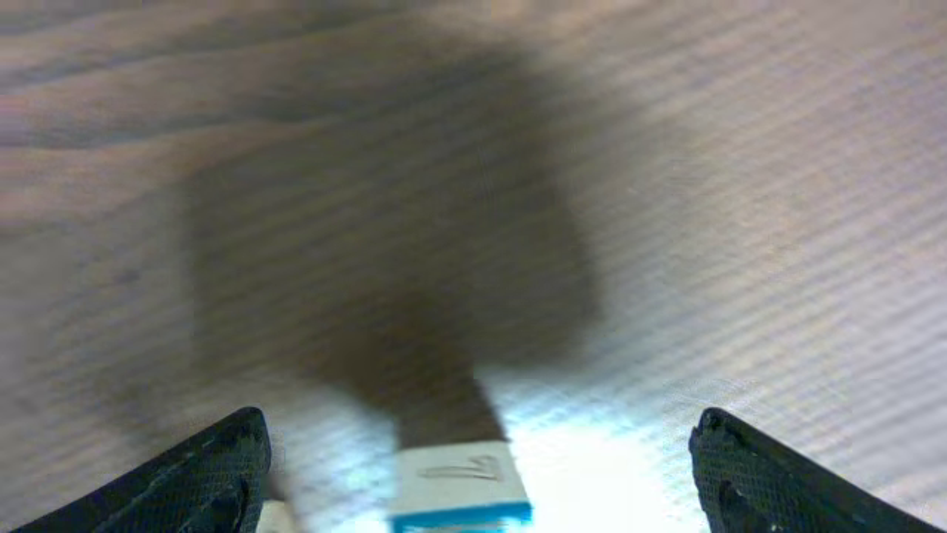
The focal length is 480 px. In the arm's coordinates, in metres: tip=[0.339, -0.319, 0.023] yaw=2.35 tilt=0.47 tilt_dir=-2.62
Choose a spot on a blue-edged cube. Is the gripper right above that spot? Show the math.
Blue-edged cube: pixel (460, 481)
Spot straight below the gripper: (458, 397)
Offset right in the image ≈ -0.001 m
Offset up in the image ≈ -0.015 m
Image right, in the arm's axes = (cos(yaw), sin(yaw)) = (cos(2.35), sin(2.35)) = (-0.703, 0.711)
Image up, in the arm's axes = (-sin(yaw), cos(yaw)) = (-0.711, -0.703)
Move = offset right * image right + offset up * image up = -0.001 * (-0.703, 0.711) + (-0.015) * (-0.711, -0.703) = (0.011, 0.010) m
Target = tip + move = (0.339, -0.319) + (0.011, 0.010) = (0.350, -0.309) m
Length of the move = sqrt(0.011^2 + 0.010^2) = 0.015 m
Lined up (within 0.02 m)? 0.015 < 0.02, so yes
